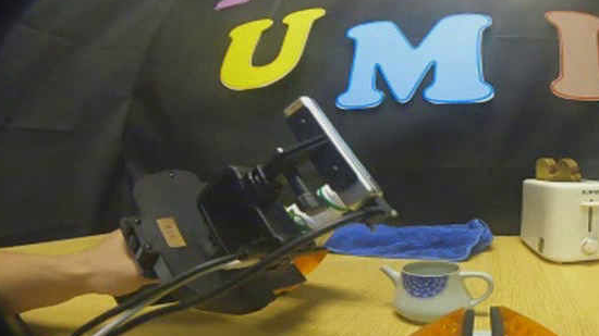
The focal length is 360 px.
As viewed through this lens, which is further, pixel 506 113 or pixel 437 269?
pixel 506 113

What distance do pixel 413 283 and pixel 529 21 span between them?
0.737 m

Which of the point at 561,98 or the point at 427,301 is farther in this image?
the point at 561,98

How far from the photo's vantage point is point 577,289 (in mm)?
281

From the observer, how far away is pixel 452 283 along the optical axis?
0.946 feet

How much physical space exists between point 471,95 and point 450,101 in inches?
1.94

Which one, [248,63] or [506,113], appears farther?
[248,63]

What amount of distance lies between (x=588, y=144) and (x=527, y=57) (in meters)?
0.268

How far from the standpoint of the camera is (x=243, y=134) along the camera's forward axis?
0.969m

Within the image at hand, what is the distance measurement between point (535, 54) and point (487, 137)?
0.833 ft

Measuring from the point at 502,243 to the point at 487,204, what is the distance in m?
0.110

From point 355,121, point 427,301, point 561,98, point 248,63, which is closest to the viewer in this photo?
point 427,301

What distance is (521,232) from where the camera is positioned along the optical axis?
1.860ft

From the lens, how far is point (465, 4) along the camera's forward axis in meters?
0.703

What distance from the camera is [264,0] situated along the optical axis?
103.3cm

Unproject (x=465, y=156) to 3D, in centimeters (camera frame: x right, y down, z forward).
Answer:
(35.1, -3.2, 66.9)

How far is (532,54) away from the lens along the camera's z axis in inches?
23.60

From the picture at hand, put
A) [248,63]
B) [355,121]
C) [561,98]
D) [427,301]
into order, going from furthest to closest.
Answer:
[248,63]
[355,121]
[561,98]
[427,301]

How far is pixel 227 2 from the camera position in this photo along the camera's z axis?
1141 millimetres

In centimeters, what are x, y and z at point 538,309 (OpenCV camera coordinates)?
(23.1, 17.2, 26.2)

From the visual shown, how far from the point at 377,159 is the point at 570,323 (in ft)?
1.959

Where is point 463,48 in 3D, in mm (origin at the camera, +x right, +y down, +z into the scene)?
(351, -325, 687)

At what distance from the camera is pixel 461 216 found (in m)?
0.676
